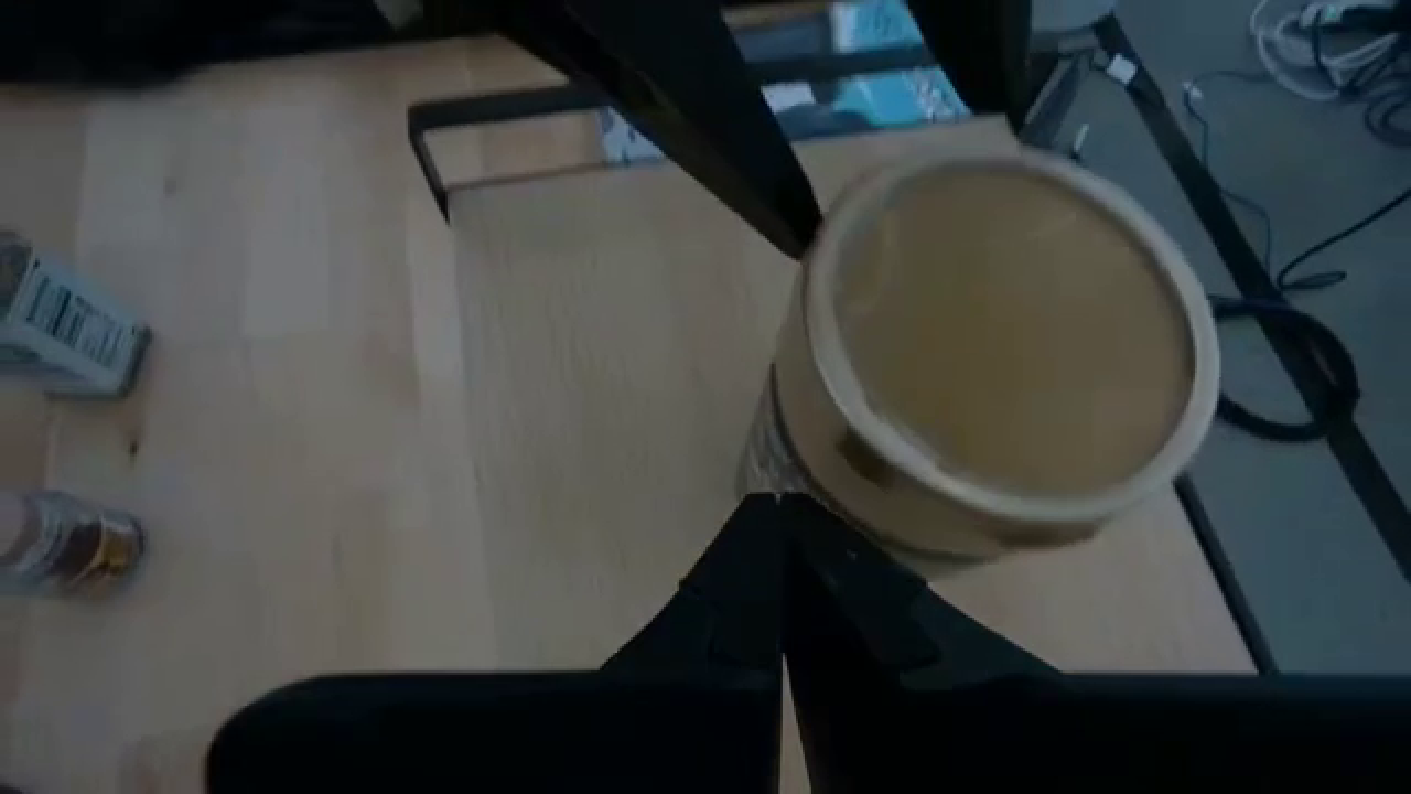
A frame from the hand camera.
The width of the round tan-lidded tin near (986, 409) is 0.06 m.
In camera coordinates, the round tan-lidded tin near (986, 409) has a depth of 0.11 m.
